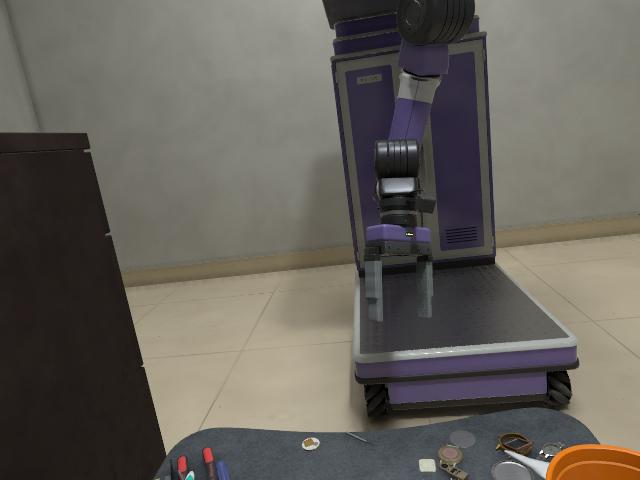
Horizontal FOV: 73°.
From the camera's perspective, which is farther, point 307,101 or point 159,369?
point 307,101

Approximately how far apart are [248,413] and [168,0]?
2063 millimetres

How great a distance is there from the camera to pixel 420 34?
0.869 metres

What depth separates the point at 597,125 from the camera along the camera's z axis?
2174mm

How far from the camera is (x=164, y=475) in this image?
61.1cm

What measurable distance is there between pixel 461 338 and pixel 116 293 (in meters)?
0.770

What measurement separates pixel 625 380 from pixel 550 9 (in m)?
1.778

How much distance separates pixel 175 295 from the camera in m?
2.321

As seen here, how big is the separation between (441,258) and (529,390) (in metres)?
0.603

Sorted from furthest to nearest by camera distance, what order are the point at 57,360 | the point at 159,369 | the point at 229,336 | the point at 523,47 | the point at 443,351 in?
the point at 523,47 → the point at 229,336 → the point at 159,369 → the point at 443,351 → the point at 57,360

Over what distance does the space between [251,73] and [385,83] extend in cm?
108.0

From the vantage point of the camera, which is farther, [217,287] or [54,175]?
[217,287]

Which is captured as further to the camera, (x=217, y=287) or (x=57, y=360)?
(x=217, y=287)

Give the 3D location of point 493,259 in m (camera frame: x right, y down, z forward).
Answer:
(0.613, 0.069, 1.531)

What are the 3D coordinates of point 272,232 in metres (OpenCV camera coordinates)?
(-0.269, -0.042, 2.454)

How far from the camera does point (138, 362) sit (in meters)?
0.748

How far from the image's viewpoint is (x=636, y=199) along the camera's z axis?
7.352ft

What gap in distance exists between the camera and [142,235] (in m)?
2.527

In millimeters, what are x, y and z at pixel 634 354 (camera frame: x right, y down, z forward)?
(881, 321, 1215)

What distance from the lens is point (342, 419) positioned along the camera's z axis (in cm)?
111.2

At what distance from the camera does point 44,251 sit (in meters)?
0.560

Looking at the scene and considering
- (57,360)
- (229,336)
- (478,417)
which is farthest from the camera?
(229,336)

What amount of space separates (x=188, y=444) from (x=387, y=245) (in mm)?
437
